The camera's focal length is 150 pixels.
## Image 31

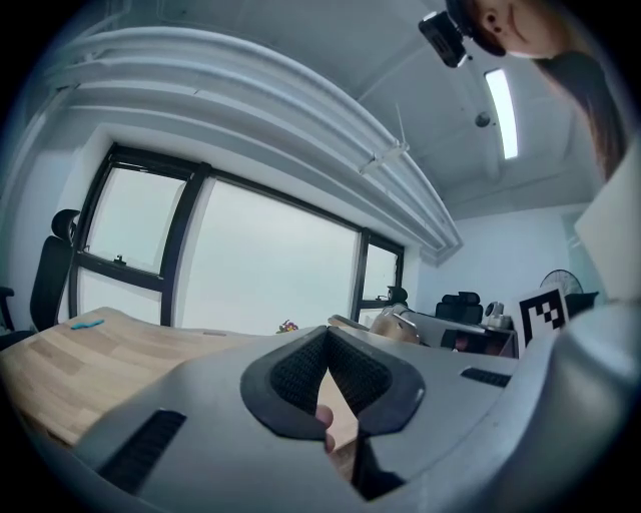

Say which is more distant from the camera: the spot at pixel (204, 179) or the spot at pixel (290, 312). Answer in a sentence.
The more distant is the spot at pixel (290, 312).
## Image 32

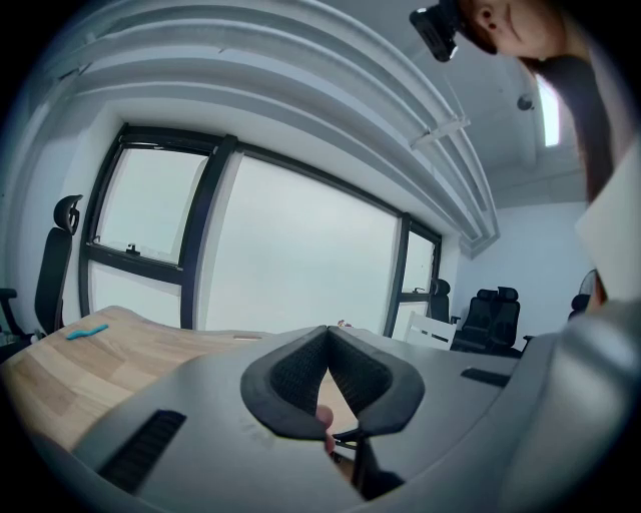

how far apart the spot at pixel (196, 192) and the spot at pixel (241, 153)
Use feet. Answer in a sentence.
It's about 1.3 feet.
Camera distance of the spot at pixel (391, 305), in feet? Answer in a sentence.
I'd say 4.5 feet.
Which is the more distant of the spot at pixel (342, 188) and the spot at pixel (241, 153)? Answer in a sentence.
The spot at pixel (342, 188) is further away.
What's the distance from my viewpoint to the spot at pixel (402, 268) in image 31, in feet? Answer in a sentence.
It's 6.8 feet away.
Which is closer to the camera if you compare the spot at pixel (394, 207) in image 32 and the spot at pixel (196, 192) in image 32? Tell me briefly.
Closer: the spot at pixel (196, 192) in image 32
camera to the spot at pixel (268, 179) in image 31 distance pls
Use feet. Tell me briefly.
Approximately 3.3 feet.
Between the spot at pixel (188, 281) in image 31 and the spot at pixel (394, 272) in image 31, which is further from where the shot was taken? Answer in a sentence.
The spot at pixel (394, 272) in image 31 lies farther out.
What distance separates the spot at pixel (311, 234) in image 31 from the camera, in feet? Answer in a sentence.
That's 4.6 feet.
